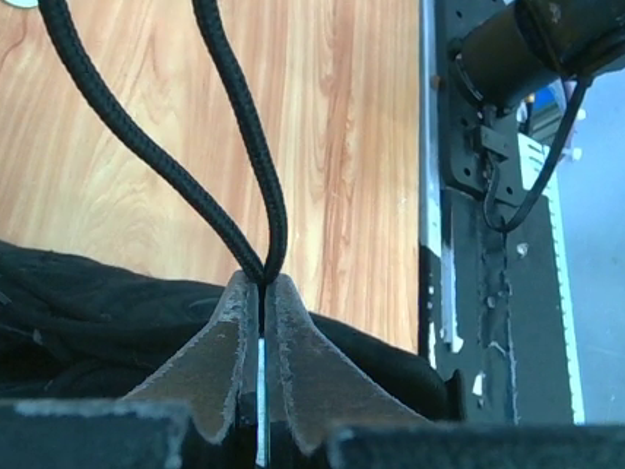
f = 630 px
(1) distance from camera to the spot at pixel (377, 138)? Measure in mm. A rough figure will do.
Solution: around 405 mm
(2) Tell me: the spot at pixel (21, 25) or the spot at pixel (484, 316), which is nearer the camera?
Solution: the spot at pixel (21, 25)
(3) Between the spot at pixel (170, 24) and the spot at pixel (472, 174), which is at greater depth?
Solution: the spot at pixel (472, 174)
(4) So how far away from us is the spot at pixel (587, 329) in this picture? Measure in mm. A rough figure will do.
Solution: around 456 mm
